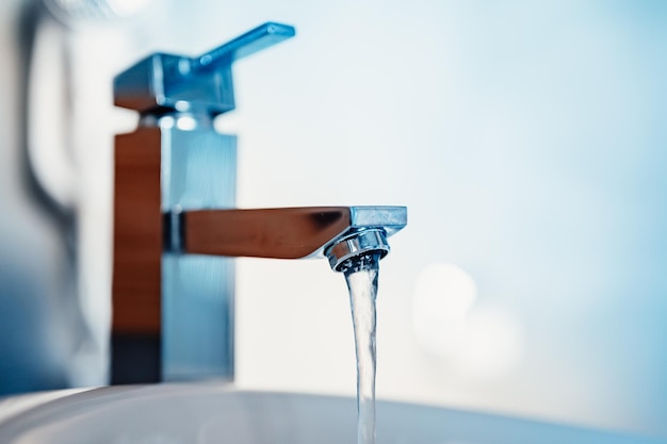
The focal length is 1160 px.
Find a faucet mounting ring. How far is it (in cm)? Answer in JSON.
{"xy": [357, 246], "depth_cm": 46.4}
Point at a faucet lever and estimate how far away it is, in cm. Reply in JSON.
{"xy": [193, 76], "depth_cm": 55.4}
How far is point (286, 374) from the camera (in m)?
0.65
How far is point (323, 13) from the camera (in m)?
0.64
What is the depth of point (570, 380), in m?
0.59
